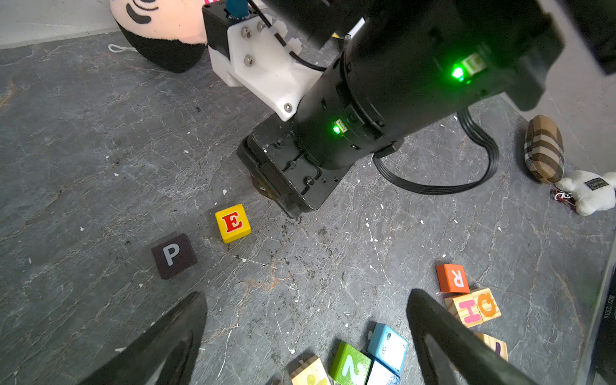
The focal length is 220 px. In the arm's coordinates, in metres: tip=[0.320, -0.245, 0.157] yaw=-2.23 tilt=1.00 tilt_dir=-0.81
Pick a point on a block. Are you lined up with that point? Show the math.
Block: at (234, 226)
Spot straight below the gripper: (277, 309)
Error right in the image ≈ -0.051 m
Error up in the image ≈ 0.071 m
Image right, in the arm's axes = (cos(yaw), sin(yaw)) = (cos(-2.23), sin(-2.23)) = (-0.612, -0.790)
Image up, in the arm's axes = (-sin(yaw), cos(yaw)) = (0.790, -0.612)
Move = error right · image right + error up · image up = -0.051 · (-0.612, -0.790) + 0.071 · (0.790, -0.612) = (0.087, -0.003) m
New position = tip + move = (0.320, -0.245) + (0.087, -0.003) = (0.407, -0.248) m
Distance to move = √(0.087² + (-0.003)²) = 0.087 m
Lined up (within 0.02 m)? 0.087 ≥ 0.02, so no
